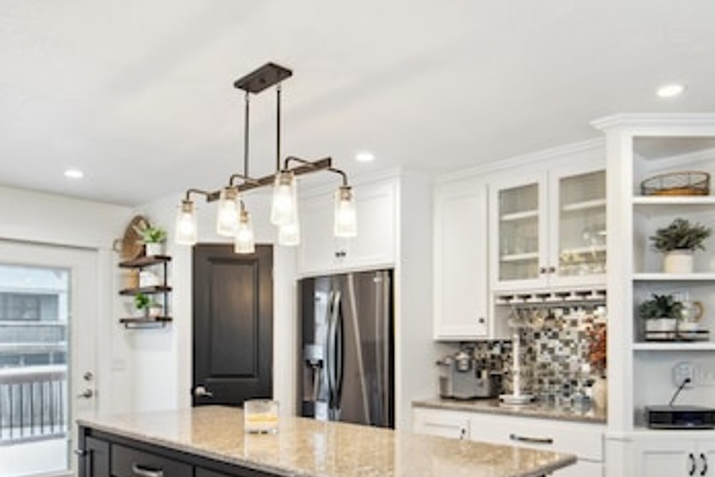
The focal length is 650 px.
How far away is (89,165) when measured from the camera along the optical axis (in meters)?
4.32

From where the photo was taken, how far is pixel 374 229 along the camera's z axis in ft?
14.6

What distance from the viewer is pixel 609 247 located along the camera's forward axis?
3441mm

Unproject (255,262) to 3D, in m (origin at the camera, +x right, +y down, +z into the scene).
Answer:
(-0.79, 0.19, 5.08)

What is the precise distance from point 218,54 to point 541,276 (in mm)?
2340

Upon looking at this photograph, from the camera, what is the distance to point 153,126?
3507 mm

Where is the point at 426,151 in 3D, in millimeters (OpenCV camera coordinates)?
(414, -515, 3965)

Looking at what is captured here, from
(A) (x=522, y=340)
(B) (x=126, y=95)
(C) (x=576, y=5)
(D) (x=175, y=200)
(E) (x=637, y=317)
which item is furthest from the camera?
(D) (x=175, y=200)

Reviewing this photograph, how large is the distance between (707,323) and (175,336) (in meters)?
3.65

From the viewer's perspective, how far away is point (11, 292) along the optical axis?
16.3 ft

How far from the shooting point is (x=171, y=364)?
5056 mm

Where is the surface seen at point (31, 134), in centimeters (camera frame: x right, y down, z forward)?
(-179, -56, 365)

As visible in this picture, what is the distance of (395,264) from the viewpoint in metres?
4.28

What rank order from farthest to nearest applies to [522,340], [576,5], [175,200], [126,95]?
[175,200], [522,340], [126,95], [576,5]

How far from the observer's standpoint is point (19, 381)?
4.95 m

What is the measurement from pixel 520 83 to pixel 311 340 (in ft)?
8.29

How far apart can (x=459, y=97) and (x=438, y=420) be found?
6.69ft

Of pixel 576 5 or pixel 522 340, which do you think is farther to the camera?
pixel 522 340

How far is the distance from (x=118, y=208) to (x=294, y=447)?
12.7 ft

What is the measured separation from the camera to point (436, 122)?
11.3 feet

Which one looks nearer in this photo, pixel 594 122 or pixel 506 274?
pixel 594 122

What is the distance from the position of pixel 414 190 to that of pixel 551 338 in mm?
1325

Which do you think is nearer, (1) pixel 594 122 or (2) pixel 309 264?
(1) pixel 594 122
